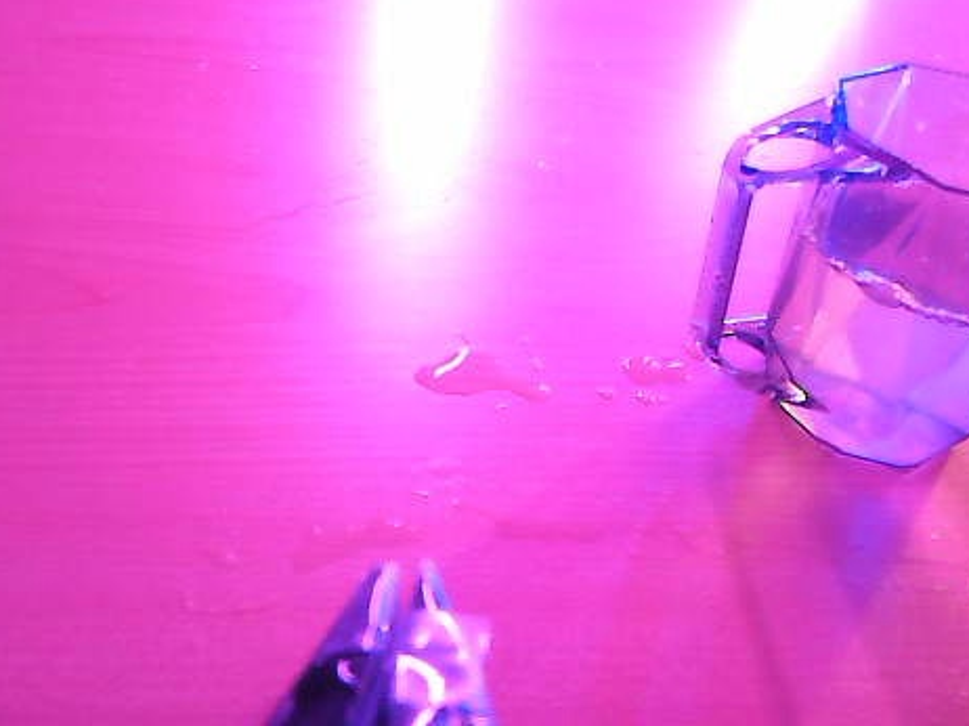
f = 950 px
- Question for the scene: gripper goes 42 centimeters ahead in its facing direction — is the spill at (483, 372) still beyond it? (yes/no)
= no
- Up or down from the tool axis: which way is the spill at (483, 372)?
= down
